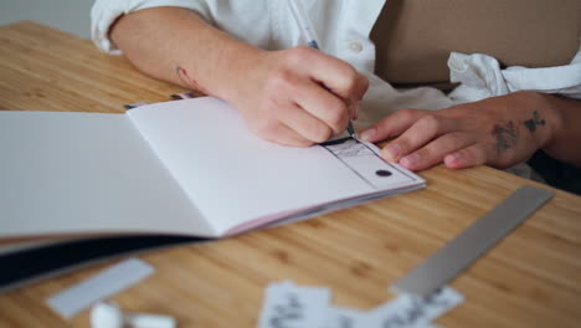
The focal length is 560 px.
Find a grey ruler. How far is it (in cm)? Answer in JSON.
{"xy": [472, 242], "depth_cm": 34.3}
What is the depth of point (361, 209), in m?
0.369
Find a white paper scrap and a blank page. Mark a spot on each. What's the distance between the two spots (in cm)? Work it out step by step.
White paper scrap: pixel (99, 287), depth ≈ 30.1 cm
Blank page: pixel (240, 164), depth ≈ 39.0 cm
Offset in the image plane ≈ 9.4 cm
Depth offset = 39.0 - 30.1 = 8.9 cm
Distance = √(offset in the image plane² + depth offset²) = √(9.4² + 8.9²) = 12.9 cm
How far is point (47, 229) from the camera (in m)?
0.298
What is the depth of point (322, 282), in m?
0.311
